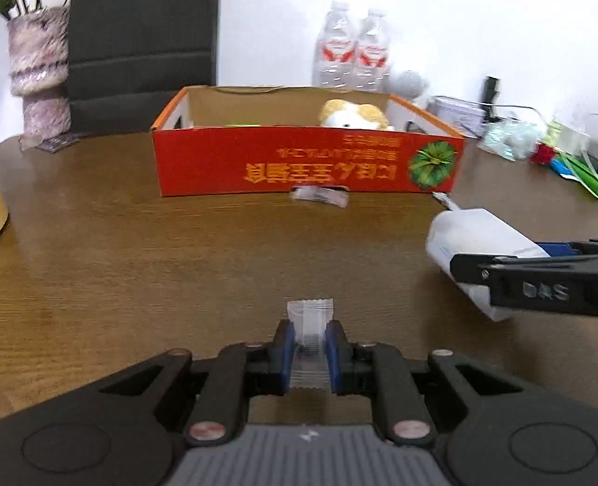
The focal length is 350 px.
**Question:** Judge whether the red cardboard box at [304, 158] lies more than 5.2 inches away from the camera. (yes/no)
**Answer:** Yes

**Question:** Is the point at [163, 216] farther from the camera than the black bag at [145, 23], or is it the other way around?
**Answer:** The black bag at [145, 23]

**Question:** What is the distance between the camera and the point at [568, 98]?
**Answer:** 26.0 inches

**Question:** I want to know how far the point at [513, 16] is from the camera.
**Answer:** 21.1 inches

**Question:** what depth is the point at [508, 62] at
**Answer:** 23.9 inches

